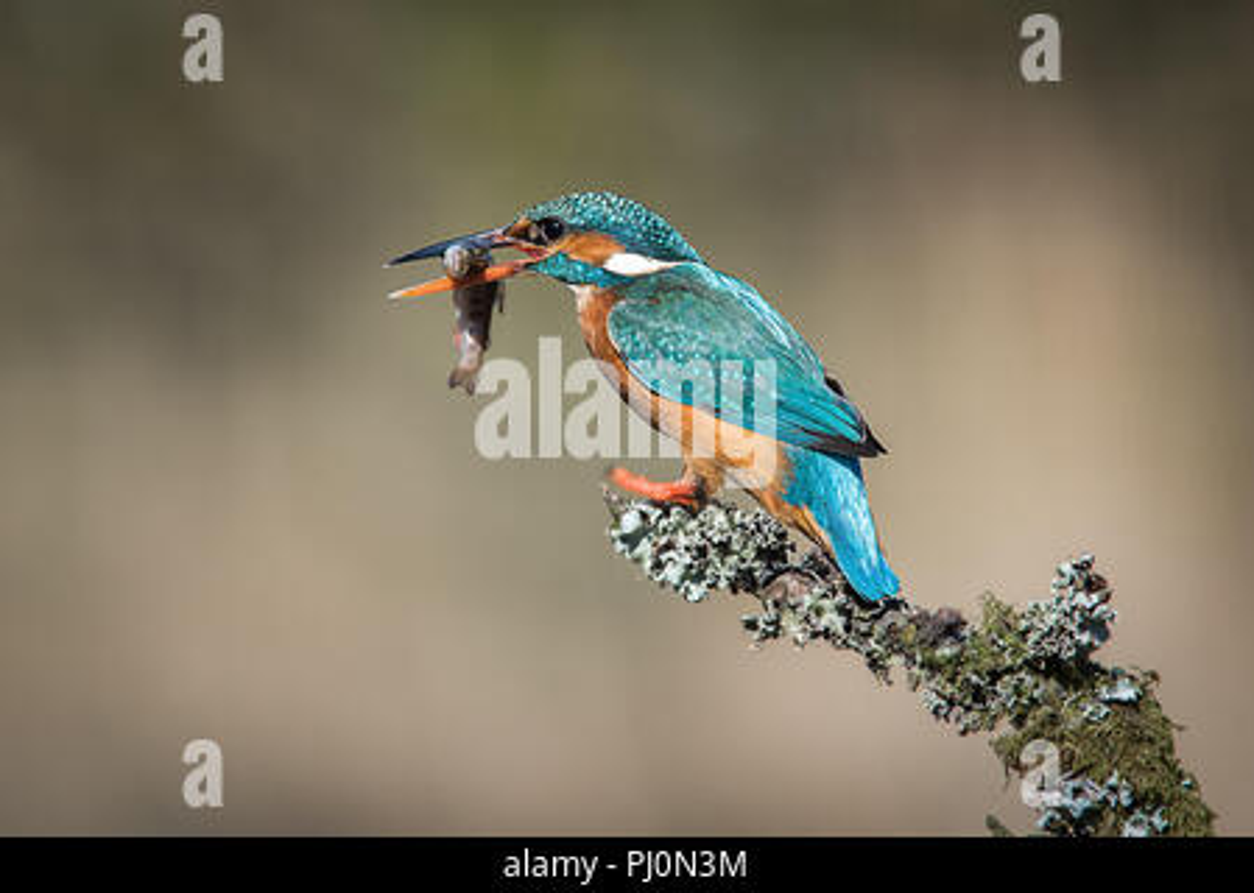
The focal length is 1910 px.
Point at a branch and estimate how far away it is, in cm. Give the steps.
Pixel: (953, 665)
Edge pixels: (607, 492), (1210, 810)
Apparent span = sqrt((1210 - 607)^2 + (810 - 492)^2) = 682 px
True span ≈ 15.8 cm
Depth = focal length * true span / apparent span = 1910 * 15.8 / 682 = 44.2 cm
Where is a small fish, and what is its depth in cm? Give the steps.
Pixel: (470, 311)
Edge pixels: (470, 392), (473, 241)
Apparent span = sqrt((473 - 470)^2 + (392 - 241)^2) = 151 px
True span ≈ 3.9 cm
Depth = focal length * true span / apparent span = 1910 * 3.9 / 151 = 49.3 cm
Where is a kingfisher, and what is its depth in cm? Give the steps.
Pixel: (702, 372)
Edge pixels: (529, 210), (897, 584)
Apparent span = sqrt((897 - 529)^2 + (584 - 210)^2) = 525 px
True span ≈ 13.3 cm
Depth = focal length * true span / apparent span = 1910 * 13.3 / 525 = 48.4 cm
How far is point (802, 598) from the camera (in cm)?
46.1
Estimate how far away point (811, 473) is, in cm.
47.6
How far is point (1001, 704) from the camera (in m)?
0.442
